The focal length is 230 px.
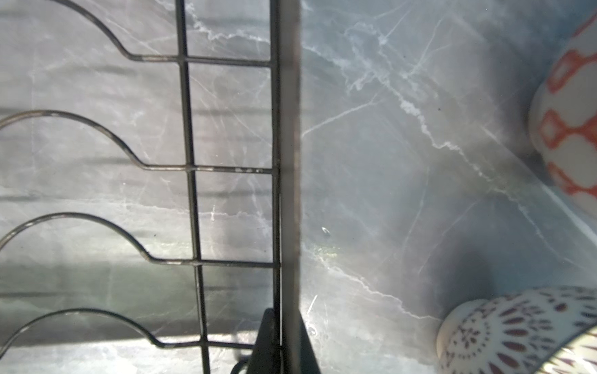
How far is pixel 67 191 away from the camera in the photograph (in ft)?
0.323

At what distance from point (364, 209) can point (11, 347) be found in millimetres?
192

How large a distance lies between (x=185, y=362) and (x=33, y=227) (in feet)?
0.320

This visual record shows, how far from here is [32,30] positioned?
8.7 cm

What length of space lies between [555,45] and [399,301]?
0.497 feet

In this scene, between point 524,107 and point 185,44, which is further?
point 524,107

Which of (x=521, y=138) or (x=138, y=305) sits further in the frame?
(x=521, y=138)

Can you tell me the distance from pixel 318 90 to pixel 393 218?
7.5 centimetres

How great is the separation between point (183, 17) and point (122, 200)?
82 mm

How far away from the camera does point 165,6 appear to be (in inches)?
3.71

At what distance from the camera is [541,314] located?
0.091 metres

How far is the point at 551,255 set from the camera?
0.148 m

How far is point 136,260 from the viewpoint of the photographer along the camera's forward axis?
10.9 centimetres

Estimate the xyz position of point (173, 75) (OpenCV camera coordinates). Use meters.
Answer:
(-0.056, -0.046, 0.098)

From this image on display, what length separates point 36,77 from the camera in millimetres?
90

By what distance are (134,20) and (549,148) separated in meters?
0.185

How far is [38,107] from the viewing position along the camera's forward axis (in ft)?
0.300

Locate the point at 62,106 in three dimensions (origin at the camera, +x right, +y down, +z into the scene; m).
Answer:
(-0.103, -0.033, 0.093)

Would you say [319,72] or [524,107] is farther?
[524,107]

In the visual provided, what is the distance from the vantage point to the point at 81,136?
0.096 metres

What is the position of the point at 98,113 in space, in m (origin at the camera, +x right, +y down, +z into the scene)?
(-0.089, -0.031, 0.096)
